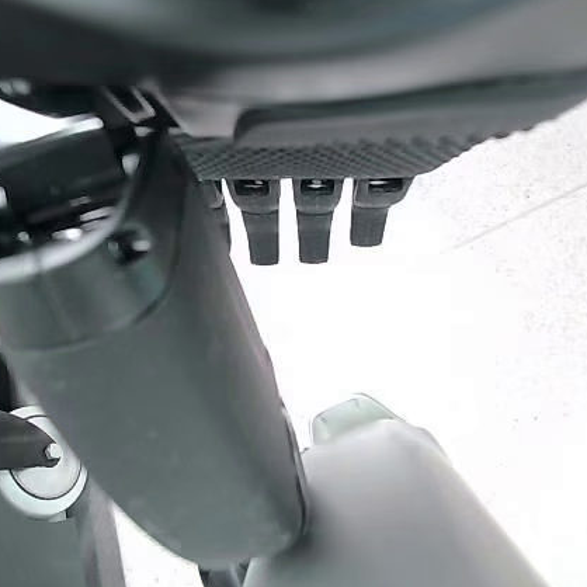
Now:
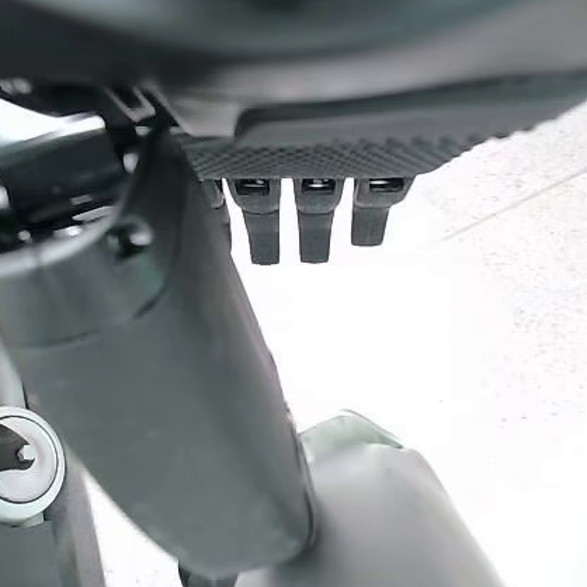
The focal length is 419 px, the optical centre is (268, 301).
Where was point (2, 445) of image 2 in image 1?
[31, 443]
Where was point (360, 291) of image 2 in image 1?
[374, 297]
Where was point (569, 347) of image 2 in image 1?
[580, 350]
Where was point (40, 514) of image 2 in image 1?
[63, 511]
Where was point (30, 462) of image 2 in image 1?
[56, 460]
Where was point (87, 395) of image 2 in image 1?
on the gripper
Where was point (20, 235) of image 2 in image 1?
on the gripper
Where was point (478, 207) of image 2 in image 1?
[488, 216]
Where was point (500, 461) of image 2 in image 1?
[514, 461]
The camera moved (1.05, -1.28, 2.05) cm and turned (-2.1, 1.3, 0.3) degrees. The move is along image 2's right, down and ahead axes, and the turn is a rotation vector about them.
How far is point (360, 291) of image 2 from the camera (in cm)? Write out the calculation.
Match in image 1: (374, 297)
Lens distortion: small
With the camera's turn undone = (374, 297) rotated by (2.1, -1.3, -0.3) degrees = (364, 281)
Shift in y = 281 − 291 = -10 px
Pixels from centre = 281 − 301 = -20 px
Depth = (focal length × move down − pixels from centre × move ahead) ÷ shift = (419 × (-1.28) − (-20) × 2.05) ÷ (-10) = (-536.32 − (-41)) ÷ (-10) = -495.32 ÷ (-10) = 49.5 cm
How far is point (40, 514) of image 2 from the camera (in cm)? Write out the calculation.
Match in image 1: (63, 511)
Lens distortion: small
With the camera's turn undone = (63, 511) rotated by (2.1, -1.3, -0.3) degrees = (56, 495)
Shift in y = 495 − 514 = -19 px
Pixels from centre = 495 − 301 = 194 px
Depth = (focal length × move down − pixels from centre × move ahead) ÷ shift = (419 × (-1.28) − 194 × 2.05) ÷ (-19) = (-536.32 − 397.7) ÷ (-19) = -934.02 ÷ (-19) = 49.2 cm
